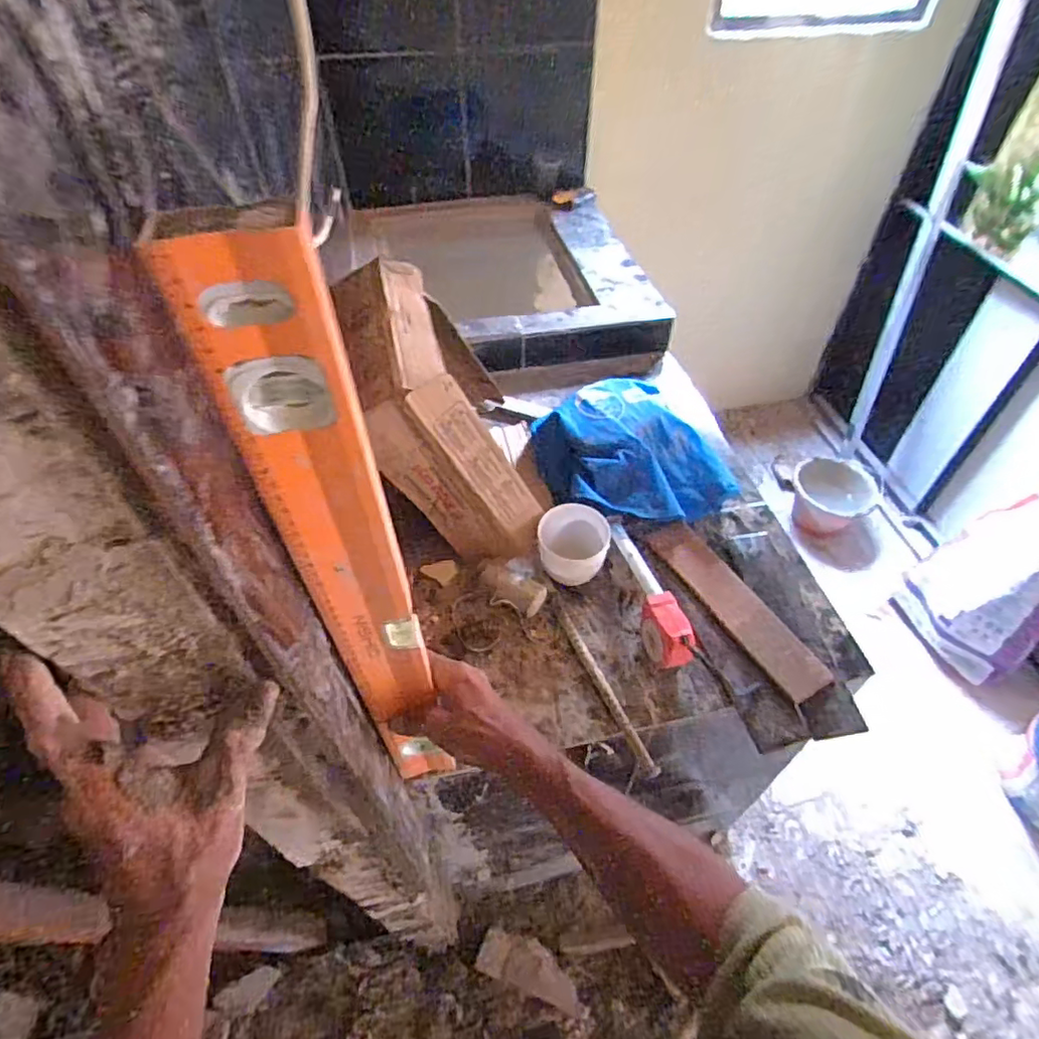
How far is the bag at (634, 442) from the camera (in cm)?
91.9
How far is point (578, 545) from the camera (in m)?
0.80
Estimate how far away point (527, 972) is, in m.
1.11
